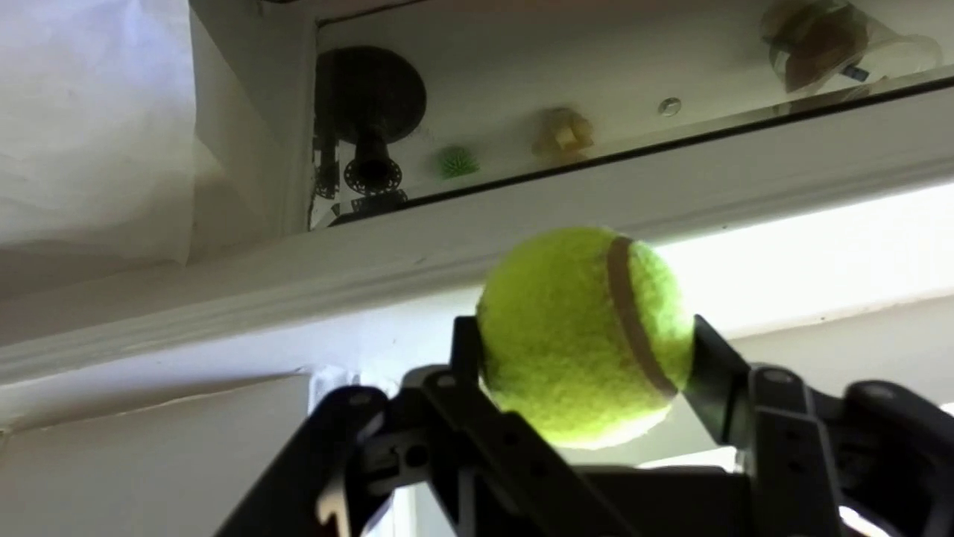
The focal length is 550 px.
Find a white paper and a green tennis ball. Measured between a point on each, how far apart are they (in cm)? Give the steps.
White paper: at (98, 86), depth ~ 18.6 cm
Green tennis ball: at (584, 319), depth ~ 13.5 cm
Offset across the image ~ 17.2 cm
Depth offset = 18.6 - 13.5 = 5.1 cm
Distance = sqrt(offset across the image**2 + depth offset**2) = sqrt(17.2**2 + 5.1**2) = 17.9 cm
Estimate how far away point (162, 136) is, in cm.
21.0
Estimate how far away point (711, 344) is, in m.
0.14
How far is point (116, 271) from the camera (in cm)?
27.2
